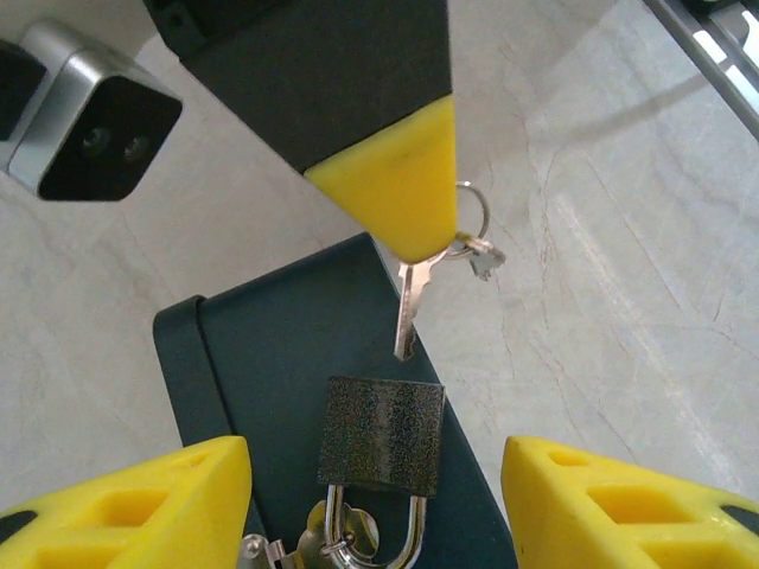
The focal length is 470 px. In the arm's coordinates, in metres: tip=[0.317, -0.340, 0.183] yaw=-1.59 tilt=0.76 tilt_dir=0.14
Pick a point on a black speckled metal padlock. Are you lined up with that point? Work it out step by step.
Black speckled metal padlock: at (382, 433)
Going straight down, the gripper lands at: (392, 453)
Gap right in the picture ≈ -0.002 m
Gap up in the picture ≈ 0.005 m
Picture right, in the arm's axes = (cos(yaw), sin(yaw)) = (cos(-1.59), sin(-1.59)) = (-0.019, -1.000)
Picture up, in the arm's axes = (-sin(yaw), cos(yaw)) = (1.000, -0.019)
Move = gap right × picture right + gap up × picture up = -0.002 × (-0.019, -1.000) + 0.005 × (1.000, -0.019) = (0.005, 0.002) m
New position = tip + move = (0.317, -0.340) + (0.005, 0.002) = (0.322, -0.338) m
Length of the move = √(0.005² + 0.002²) = 0.005 m
Lined up (within 0.02 m)? 0.005 < 0.02, so yes
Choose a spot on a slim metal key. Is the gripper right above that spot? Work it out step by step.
Slim metal key: at (409, 311)
Going straight down, the gripper lands at: (392, 453)
Gap right in the picture ≈ 0.006 m
Gap up in the picture ≈ 0.035 m
Picture right, in the arm's axes = (cos(yaw), sin(yaw)) = (cos(-1.59), sin(-1.59)) = (-0.019, -1.000)
Picture up, in the arm's axes = (-sin(yaw), cos(yaw)) = (1.000, -0.019)
Move = gap right × picture right + gap up × picture up = 0.006 × (-0.019, -1.000) + 0.035 × (1.000, -0.019) = (0.035, -0.007) m
New position = tip + move = (0.317, -0.340) + (0.035, -0.007) = (0.352, -0.347) m
Length of the move = √(0.035² + (-0.007)²) = 0.036 m
Lined up (within 0.02 m)? 0.036 ≥ 0.02, so no
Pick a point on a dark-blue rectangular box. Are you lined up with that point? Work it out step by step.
Dark-blue rectangular box: at (274, 357)
Going straight down, the gripper lands at: (392, 453)
Gap right in the picture ≈ -0.036 m
Gap up in the picture ≈ 0.026 m
Picture right, in the arm's axes = (cos(yaw), sin(yaw)) = (cos(-1.59), sin(-1.59)) = (-0.019, -1.000)
Picture up, in the arm's axes = (-sin(yaw), cos(yaw)) = (1.000, -0.019)
Move = gap right × picture right + gap up × picture up = -0.036 × (-0.019, -1.000) + 0.026 × (1.000, -0.019) = (0.027, 0.036) m
New position = tip + move = (0.317, -0.340) + (0.027, 0.036) = (0.344, -0.304) m
Length of the move = √(0.027² + 0.036²) = 0.045 m
Lined up (within 0.02 m)? 0.045 ≥ 0.02, so no
